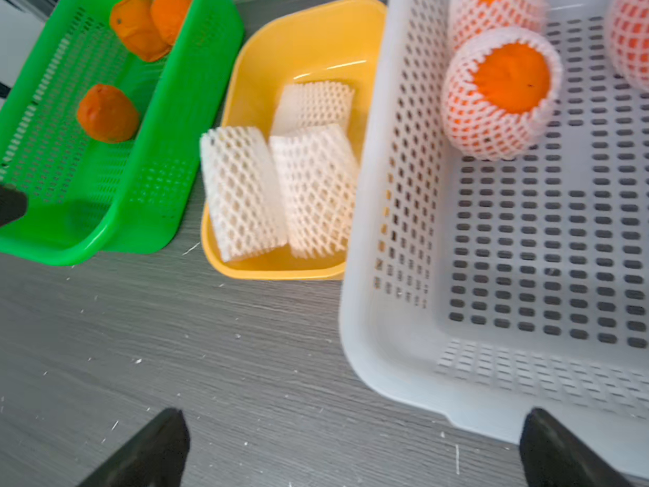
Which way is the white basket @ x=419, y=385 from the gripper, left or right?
Right
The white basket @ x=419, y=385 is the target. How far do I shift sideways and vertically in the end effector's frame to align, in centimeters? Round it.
Right by 3 cm / down by 5 cm
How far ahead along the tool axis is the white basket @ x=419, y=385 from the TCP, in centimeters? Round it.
6 cm
